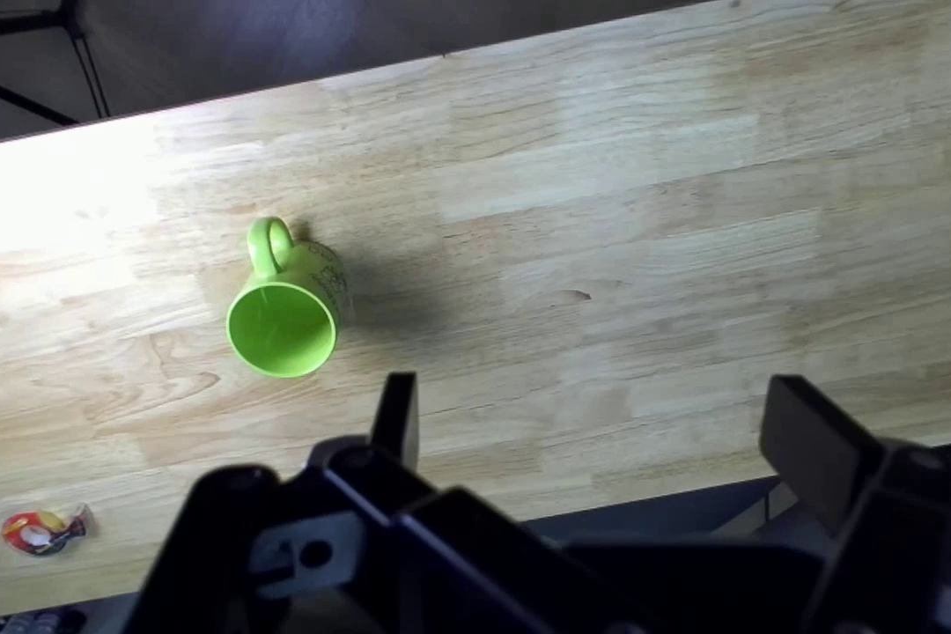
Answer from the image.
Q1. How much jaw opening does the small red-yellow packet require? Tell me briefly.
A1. Approximately 1.9 in.

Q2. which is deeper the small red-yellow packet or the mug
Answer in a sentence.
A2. The small red-yellow packet sits farther back.

